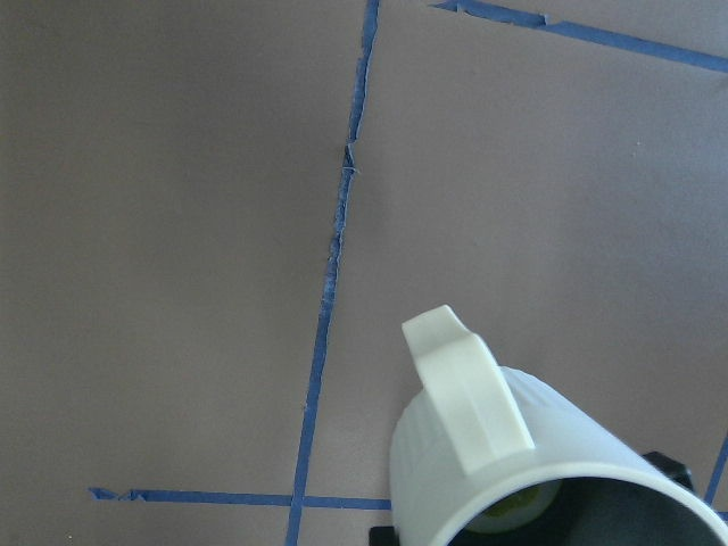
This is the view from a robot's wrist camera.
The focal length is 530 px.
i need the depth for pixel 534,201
409 mm
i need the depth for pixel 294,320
401 mm
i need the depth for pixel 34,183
353 mm
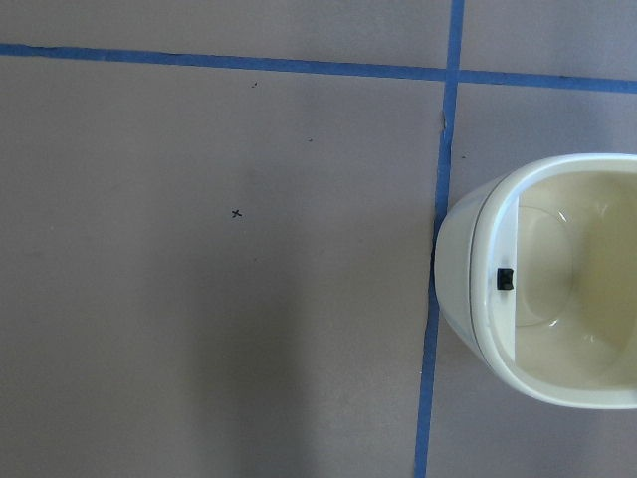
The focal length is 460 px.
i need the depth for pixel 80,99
384 mm
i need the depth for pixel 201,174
380 mm
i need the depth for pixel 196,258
381 mm
